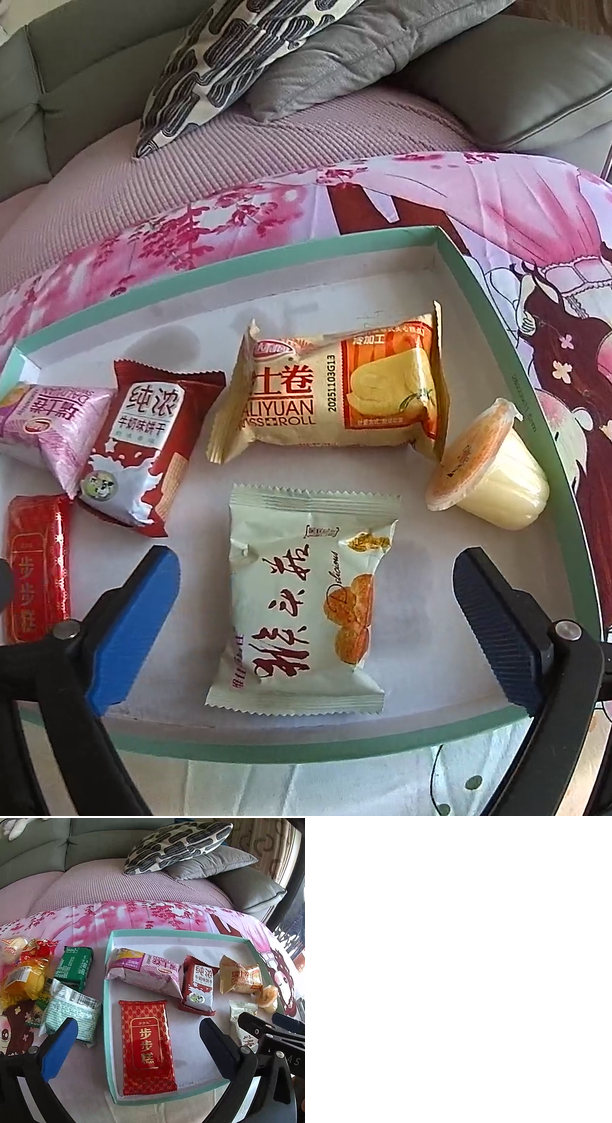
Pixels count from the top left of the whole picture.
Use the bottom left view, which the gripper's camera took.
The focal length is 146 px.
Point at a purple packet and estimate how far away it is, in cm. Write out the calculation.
Pixel: (145, 972)
Endpoints: (108, 961), (178, 980)
Apparent size = √((178 - 108)² + (980 - 961)²) = 73 px
True size ≈ 8.8 cm
Distance from the camera = focal length · true size / apparent size = 146 · 8.8 / 73 = 17.6 cm
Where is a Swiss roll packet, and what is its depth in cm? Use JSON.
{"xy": [239, 978], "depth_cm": 17.0}
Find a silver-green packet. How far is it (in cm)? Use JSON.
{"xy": [71, 1011], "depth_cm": 13.7}
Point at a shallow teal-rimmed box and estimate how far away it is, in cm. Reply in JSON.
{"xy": [106, 995], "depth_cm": 16.0}
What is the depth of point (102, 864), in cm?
49.6
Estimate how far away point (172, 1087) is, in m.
0.12
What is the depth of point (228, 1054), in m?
0.06
